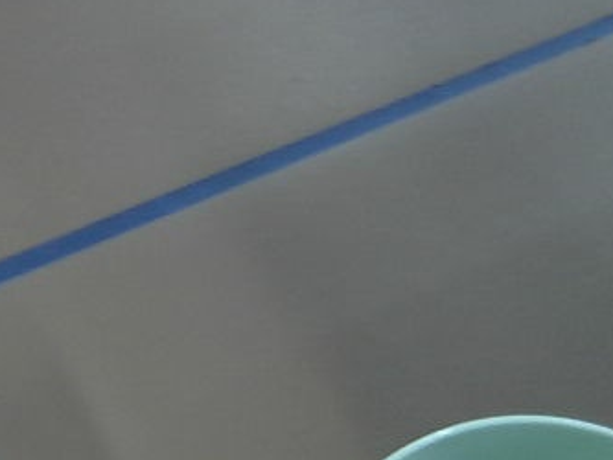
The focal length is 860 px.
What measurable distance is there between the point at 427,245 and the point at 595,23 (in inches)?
6.08

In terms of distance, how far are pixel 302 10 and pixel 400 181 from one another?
106mm

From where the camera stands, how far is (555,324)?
39.3 cm

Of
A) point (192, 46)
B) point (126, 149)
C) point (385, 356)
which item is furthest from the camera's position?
point (192, 46)

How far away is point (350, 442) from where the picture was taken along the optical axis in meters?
0.361

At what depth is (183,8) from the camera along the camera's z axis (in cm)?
44.0

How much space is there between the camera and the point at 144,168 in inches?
15.80

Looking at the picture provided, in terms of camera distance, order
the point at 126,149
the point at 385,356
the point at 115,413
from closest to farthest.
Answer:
the point at 115,413, the point at 385,356, the point at 126,149

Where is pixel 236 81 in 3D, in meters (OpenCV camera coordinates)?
(-0.035, -0.073, 0.425)

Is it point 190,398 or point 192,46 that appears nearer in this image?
point 190,398

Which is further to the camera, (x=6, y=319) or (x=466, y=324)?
(x=466, y=324)

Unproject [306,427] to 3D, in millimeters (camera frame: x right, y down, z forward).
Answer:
(0, 84, 361)

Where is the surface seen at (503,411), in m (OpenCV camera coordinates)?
(0.083, 0.078, 0.374)

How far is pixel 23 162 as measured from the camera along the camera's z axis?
39.6 centimetres

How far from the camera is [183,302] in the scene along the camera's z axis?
1.237 feet

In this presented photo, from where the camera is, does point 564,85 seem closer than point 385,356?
No

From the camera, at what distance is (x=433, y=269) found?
39.7 centimetres

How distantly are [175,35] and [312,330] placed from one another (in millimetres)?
167

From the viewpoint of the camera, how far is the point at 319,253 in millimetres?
394

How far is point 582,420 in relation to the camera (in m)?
0.377

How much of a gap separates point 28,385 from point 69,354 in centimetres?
2.2

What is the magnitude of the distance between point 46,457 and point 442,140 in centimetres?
23.4

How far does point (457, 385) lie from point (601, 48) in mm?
193
